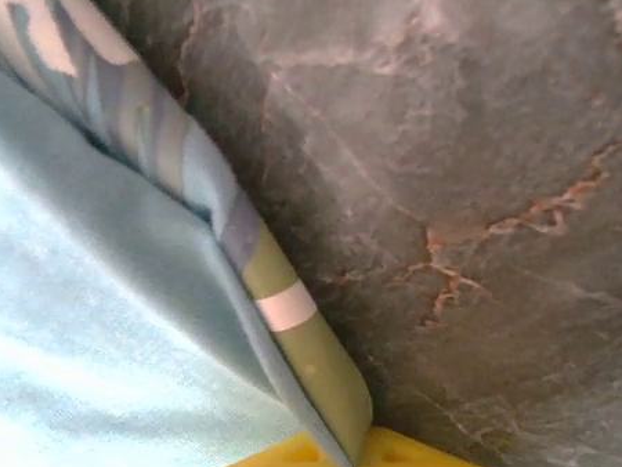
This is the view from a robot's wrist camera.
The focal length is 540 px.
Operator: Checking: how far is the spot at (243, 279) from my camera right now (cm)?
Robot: 7.2 cm
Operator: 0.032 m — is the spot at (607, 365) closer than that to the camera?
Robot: no
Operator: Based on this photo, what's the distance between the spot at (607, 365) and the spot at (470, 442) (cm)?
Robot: 2.8 cm
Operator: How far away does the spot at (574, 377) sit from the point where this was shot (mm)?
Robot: 68 mm
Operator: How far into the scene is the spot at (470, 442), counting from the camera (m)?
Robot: 0.083 m
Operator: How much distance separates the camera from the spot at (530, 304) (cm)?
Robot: 6.5 cm
